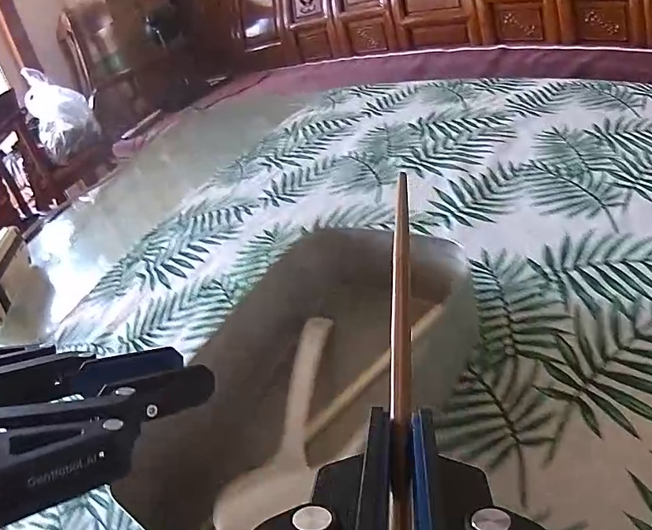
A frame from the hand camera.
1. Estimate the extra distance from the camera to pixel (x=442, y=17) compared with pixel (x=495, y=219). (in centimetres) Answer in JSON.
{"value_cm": 86.3}
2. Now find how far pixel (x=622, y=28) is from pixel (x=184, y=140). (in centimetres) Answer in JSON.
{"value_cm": 101.1}
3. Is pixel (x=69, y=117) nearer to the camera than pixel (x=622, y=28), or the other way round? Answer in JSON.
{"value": "pixel (x=622, y=28)"}
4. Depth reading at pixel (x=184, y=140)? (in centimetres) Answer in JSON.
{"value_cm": 84.6}
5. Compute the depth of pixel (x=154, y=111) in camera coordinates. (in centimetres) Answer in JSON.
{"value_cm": 171.5}
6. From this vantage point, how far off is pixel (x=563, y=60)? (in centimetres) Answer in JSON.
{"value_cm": 90.3}
